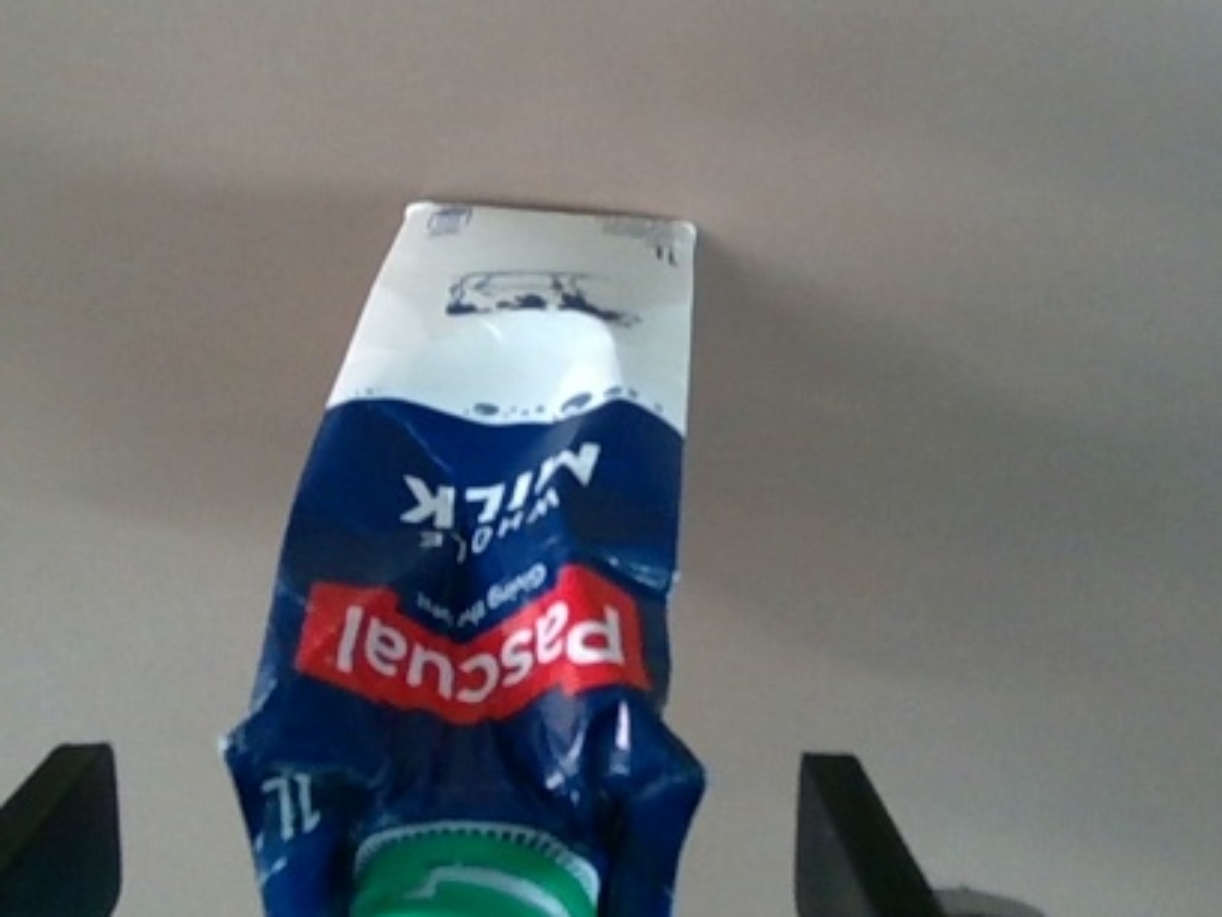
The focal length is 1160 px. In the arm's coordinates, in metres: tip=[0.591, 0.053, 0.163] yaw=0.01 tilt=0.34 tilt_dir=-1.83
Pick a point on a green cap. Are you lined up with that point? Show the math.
Green cap: pixel (473, 915)
Going straight down, the gripper lands at: (468, 780)
Error right in the picture ≈ 0.005 m
Error up in the picture ≈ 0.010 m (as if seen from straight overhead; perspective puts the point's pixel below the landing spot)
Picture right, in the arm's axes = (cos(yaw), sin(yaw)) = (cos(0.01), sin(0.01)) = (1.000, 0.010)
Picture up, in the arm's axes = (-sin(yaw), cos(yaw)) = (-0.010, 1.000)
Move = error right × picture right + error up × picture up = 0.005 × (1.000, 0.010) + 0.010 × (-0.010, 1.000) = (0.005, 0.010) m
New position = tip + move = (0.591, 0.053) + (0.005, 0.010) = (0.596, 0.063) m
Distance to move = √(0.005² + 0.010²) = 0.011 m
Lined up (within 0.02 m)? 0.011 < 0.02, so yes
